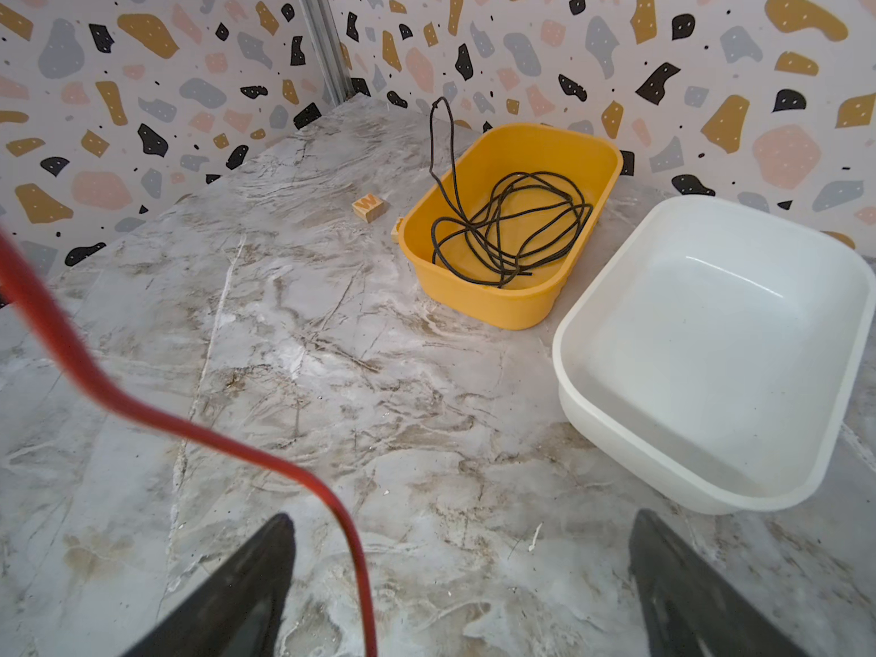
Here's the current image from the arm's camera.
Assuming x increases rightward, does the white tub at pixel (575, 330) have a larger x-coordinate than the image's centre pixel?
Yes
If this photo were rotated 90 degrees counterclockwise, would the white tub at pixel (575, 330) end up nearer the top or bottom?
Top
